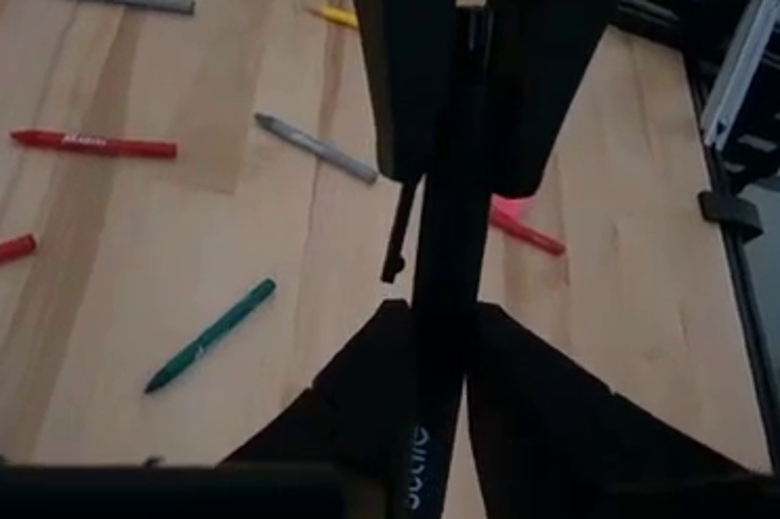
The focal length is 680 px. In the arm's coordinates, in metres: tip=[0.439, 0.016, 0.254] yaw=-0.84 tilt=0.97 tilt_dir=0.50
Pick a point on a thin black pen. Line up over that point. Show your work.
Thin black pen: pixel (440, 263)
Going straight down, the gripper lands at: (450, 343)
Offset right in the picture ≈ -0.009 m
Offset up in the picture ≈ 0.004 m
Picture right, in the arm's axes = (cos(yaw), sin(yaw)) = (cos(-0.84), sin(-0.84)) = (0.667, -0.745)
Picture up, in the arm's axes = (-sin(yaw), cos(yaw)) = (0.745, 0.667)
Move = offset right * picture right + offset up * picture up = -0.009 * (0.667, -0.745) + 0.004 * (0.745, 0.667) = (-0.003, 0.009) m
Goal = tip + move = (0.439, 0.016) + (-0.003, 0.009) = (0.436, 0.025) m
Length of the move = sqrt((-0.003)^2 + 0.009^2) = 0.009 m
Lined up before the move (within 0.02 m)? 0.009 < 0.02, so yes
